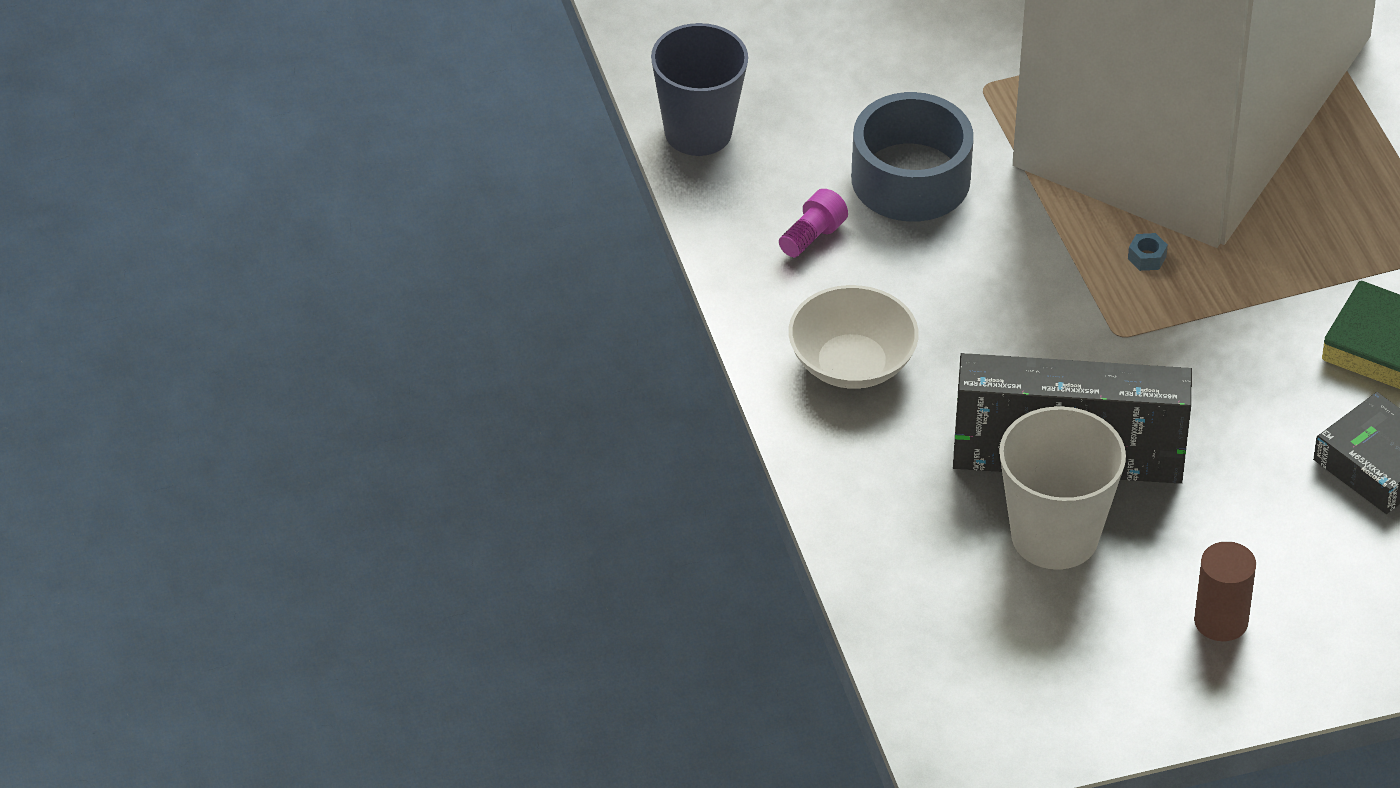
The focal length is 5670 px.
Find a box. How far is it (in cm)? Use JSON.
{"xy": [1365, 451], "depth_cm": 411.9}
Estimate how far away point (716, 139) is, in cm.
434.0
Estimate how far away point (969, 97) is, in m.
4.398
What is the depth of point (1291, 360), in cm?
421.6
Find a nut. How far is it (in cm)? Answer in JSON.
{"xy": [1147, 245], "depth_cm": 428.5}
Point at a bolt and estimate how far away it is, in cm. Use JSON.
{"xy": [814, 221], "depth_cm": 427.2}
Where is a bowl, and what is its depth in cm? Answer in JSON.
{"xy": [853, 335], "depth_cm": 422.1}
